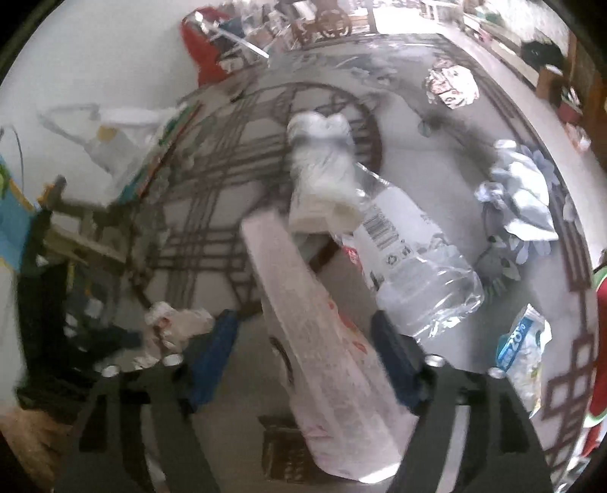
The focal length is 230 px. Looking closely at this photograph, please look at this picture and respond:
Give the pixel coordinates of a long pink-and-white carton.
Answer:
(326, 341)

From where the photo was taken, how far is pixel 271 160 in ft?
0.857

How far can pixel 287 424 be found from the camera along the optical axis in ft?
0.485

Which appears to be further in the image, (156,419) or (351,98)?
(351,98)

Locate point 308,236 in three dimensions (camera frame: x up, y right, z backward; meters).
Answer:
(0.016, 0.004, -0.204)

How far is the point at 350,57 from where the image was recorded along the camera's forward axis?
323 mm

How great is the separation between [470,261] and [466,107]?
21.3cm

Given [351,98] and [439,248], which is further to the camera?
[351,98]

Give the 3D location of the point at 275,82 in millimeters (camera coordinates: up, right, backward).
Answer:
(333, -55, -358)

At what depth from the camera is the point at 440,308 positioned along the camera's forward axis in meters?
0.105

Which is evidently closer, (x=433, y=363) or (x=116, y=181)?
(x=433, y=363)

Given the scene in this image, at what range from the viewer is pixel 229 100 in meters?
0.393

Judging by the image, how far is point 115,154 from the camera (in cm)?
35.0

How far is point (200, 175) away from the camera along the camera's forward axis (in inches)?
12.08

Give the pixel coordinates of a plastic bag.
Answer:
[114, 125]

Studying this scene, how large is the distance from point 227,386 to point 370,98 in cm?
36.9

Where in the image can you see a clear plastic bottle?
[410,258]

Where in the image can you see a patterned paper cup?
(323, 159)

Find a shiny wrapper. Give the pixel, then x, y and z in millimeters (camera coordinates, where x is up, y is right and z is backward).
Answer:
[452, 85], at (192, 168, -170)

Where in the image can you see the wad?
[171, 326]

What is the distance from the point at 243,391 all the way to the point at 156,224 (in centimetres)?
27.4

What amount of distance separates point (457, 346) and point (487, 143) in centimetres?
21.1

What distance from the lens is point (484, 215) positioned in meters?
0.154
